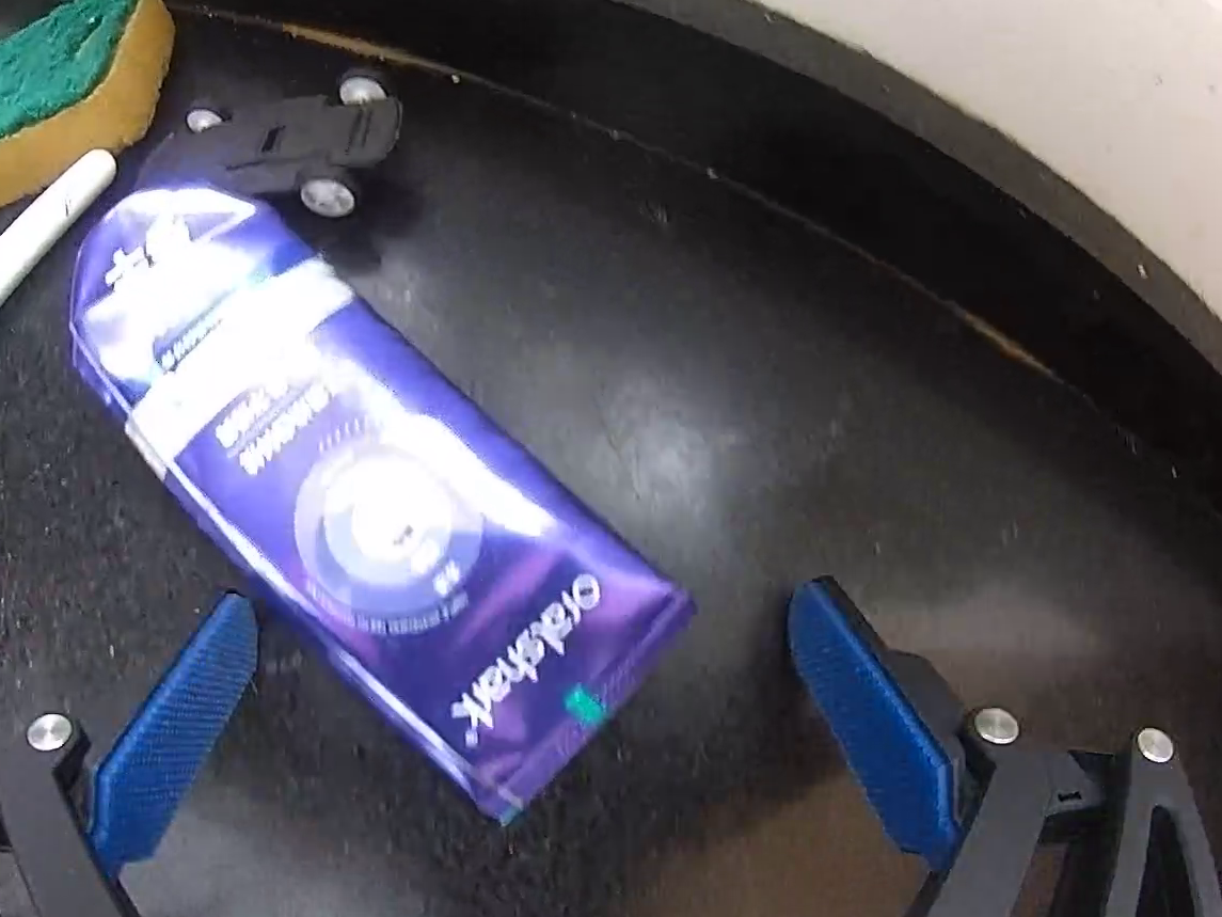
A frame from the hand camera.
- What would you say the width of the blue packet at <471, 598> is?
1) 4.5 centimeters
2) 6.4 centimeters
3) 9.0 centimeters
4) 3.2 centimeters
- 1
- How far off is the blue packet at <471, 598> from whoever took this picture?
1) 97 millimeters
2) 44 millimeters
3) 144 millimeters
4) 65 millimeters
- 1
